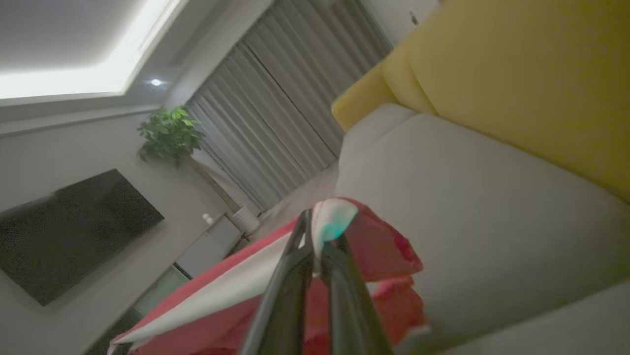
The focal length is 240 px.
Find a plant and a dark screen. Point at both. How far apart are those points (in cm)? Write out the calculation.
Plant: pixel (169, 133), depth ≈ 296.5 cm
Dark screen: pixel (74, 232), depth ≈ 189.2 cm
Offset in the image plane ≈ 107.8 cm
Depth offset = 296.5 − 189.2 = 107.3 cm
Straight-line distance = √(offset in the image plane² + depth offset²) = √(107.8² + 107.3²) = 152.1 cm
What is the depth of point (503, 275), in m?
0.33
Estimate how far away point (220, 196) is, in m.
3.43
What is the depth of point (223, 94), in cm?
350.2
